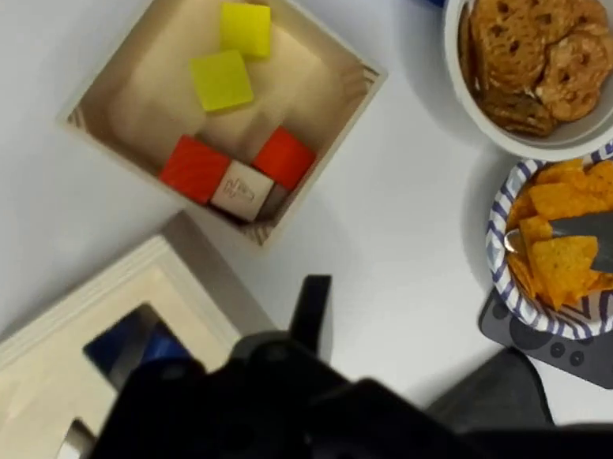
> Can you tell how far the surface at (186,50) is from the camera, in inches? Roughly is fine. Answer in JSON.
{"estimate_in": 15}
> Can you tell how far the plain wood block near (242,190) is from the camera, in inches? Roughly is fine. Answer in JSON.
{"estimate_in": 15}
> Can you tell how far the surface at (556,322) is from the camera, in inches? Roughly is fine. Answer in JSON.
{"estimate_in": 16}
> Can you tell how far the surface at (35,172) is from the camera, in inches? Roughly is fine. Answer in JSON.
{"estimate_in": 15}
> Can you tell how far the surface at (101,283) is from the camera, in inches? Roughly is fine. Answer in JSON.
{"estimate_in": 10}
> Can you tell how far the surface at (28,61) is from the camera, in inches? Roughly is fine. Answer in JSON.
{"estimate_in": 15}
